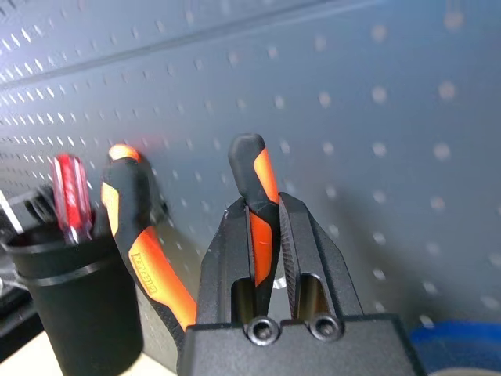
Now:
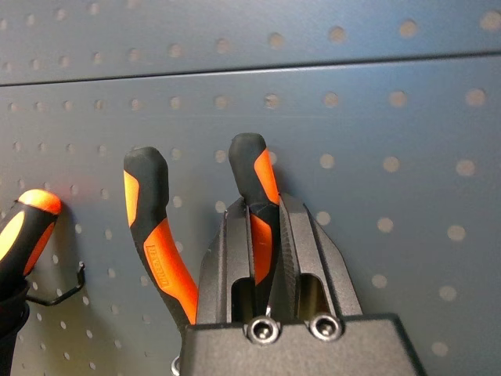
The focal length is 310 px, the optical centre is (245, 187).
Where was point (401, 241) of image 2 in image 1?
[391, 166]
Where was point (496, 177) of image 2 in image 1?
[469, 99]
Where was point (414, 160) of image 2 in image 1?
[394, 93]
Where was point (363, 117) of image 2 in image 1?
[344, 58]
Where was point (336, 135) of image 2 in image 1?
[324, 79]
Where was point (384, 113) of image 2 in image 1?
[362, 52]
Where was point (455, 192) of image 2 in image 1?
[434, 117]
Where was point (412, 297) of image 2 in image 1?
[406, 212]
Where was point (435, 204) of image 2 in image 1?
[417, 131]
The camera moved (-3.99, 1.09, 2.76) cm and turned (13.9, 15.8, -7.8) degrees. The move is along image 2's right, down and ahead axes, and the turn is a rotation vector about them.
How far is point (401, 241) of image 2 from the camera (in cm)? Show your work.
Same point in image 1: (391, 166)
Lens distortion: small
Corrected for the turn = (391, 166) rotated by (-13.9, -15.8, 7.8) degrees = (294, 254)
Disparity in x = 294 - 401 = -107 px
Pixels from centre = 294 - 245 = 49 px
Depth = (focal length * move right - pixels from centre * move ahead) / disparity = (310 * (-3.99) - 49 * 2.76) / (-107) = (-1236.9 - 135.24) / (-107) = -1372.14 / (-107) = 12.8 cm
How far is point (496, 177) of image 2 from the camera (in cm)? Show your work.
Same point in image 1: (469, 99)
Lens distortion: small
Corrected for the turn = (469, 99) rotated by (-13.9, -15.8, 7.8) degrees = (358, 204)
Disparity in x = 358 - 496 = -138 px
Pixels from centre = 358 - 245 = 113 px
Depth = (focal length * move right - pixels from centre * move ahead) / disparity = (310 * (-3.99) - 113 * 2.76) / (-138) = (-1236.9 - 311.88) / (-138) = -1548.78 / (-138) = 11.2 cm
